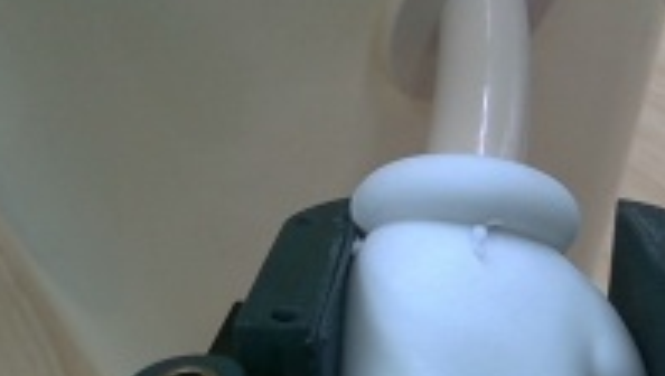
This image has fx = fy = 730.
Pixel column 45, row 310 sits 35.5 centimetres from the camera.
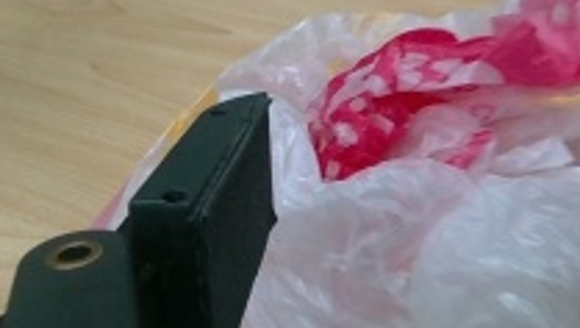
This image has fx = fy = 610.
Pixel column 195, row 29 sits 34.9 centimetres from the camera.
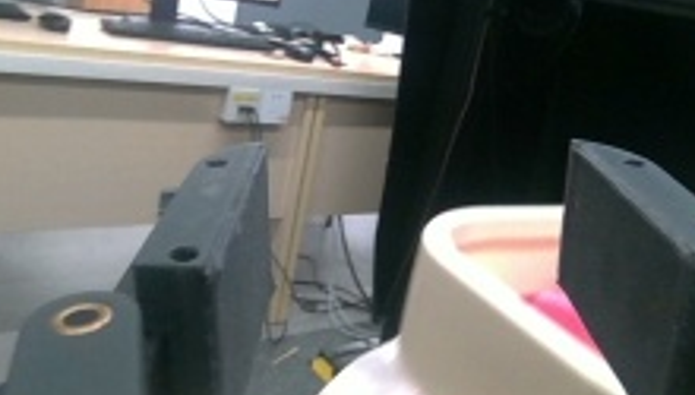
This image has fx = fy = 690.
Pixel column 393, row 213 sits 166.2 centimetres from the camera.
